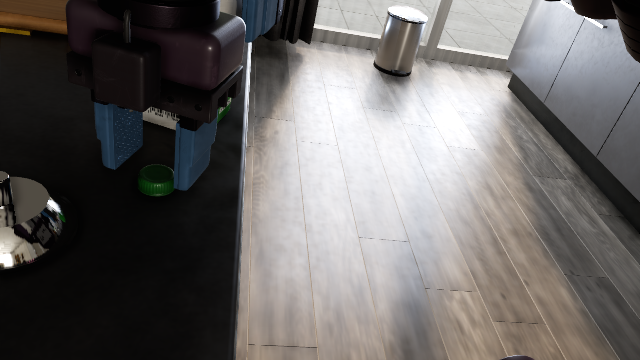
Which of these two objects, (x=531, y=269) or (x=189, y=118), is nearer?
(x=189, y=118)

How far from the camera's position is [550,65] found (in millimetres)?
2861

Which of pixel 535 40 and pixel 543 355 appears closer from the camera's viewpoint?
pixel 543 355

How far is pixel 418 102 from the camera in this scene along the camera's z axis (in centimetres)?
292.8

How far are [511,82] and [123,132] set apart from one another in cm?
339.5

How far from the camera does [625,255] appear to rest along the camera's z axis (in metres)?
2.069

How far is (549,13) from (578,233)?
4.693 feet

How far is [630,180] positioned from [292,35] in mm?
2000

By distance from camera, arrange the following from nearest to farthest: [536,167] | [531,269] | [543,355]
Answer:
[543,355] < [531,269] < [536,167]

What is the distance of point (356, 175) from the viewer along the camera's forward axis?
2.169 meters

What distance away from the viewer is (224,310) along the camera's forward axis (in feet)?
0.983

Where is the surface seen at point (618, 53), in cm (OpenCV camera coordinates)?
(137.4, -58.2, 236.0)

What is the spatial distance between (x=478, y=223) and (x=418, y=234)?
30.0cm

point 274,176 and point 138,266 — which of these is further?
point 274,176

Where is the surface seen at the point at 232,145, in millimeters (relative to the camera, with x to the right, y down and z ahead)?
(-76, -30, 448)

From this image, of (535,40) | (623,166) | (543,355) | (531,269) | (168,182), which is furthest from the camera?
(535,40)

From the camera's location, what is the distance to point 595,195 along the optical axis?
2.432m

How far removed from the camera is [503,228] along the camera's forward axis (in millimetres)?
2058

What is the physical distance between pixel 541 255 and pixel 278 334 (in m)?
1.110

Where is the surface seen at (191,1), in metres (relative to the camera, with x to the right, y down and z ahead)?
(-0.072, -0.100, 0.288)

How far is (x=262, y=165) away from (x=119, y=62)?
5.968 feet

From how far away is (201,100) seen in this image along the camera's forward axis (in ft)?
0.998

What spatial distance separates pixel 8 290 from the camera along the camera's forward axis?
0.926 feet
